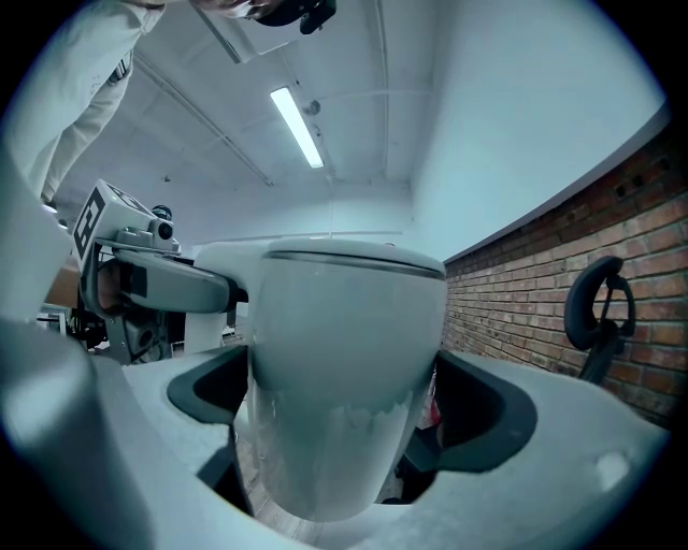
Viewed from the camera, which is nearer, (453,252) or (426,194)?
(453,252)

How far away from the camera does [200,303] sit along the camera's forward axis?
68 mm

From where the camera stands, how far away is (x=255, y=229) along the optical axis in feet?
10.01

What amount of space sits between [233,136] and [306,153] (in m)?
1.31

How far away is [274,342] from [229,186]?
4.35 metres

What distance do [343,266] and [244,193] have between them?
4179 mm

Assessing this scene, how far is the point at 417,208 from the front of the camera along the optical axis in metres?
2.33

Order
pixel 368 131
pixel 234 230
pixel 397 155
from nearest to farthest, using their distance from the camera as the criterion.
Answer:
pixel 368 131 < pixel 397 155 < pixel 234 230

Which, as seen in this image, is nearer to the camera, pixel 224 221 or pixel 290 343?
pixel 290 343

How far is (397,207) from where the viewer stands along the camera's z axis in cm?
261.8

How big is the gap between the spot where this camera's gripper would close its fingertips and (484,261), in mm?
1340

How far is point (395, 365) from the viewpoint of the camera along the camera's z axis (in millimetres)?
75

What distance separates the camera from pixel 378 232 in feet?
8.68

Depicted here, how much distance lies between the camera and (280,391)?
3.12 inches

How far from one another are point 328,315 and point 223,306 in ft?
0.19

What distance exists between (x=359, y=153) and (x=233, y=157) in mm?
2209

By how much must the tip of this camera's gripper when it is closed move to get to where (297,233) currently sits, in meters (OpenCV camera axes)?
(-0.798, -0.774, 2.793)

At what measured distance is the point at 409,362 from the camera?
0.08 meters

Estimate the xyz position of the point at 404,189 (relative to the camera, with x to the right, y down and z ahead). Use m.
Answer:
(1.131, -1.485, 2.619)

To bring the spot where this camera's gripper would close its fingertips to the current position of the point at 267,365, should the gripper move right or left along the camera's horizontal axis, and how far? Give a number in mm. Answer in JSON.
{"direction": "left", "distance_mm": 35}

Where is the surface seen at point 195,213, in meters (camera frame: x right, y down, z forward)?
(-3.841, -1.574, 3.309)

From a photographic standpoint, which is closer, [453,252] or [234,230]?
[453,252]

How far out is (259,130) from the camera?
69.30 inches

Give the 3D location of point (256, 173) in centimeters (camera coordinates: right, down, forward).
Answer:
(-163.1, -191.9, 266.0)

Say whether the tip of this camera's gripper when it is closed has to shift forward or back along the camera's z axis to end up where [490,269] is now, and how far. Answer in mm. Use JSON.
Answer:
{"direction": "forward", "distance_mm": 768}

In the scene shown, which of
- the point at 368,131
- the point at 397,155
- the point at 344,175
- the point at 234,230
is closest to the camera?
the point at 368,131

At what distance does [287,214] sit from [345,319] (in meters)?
3.29
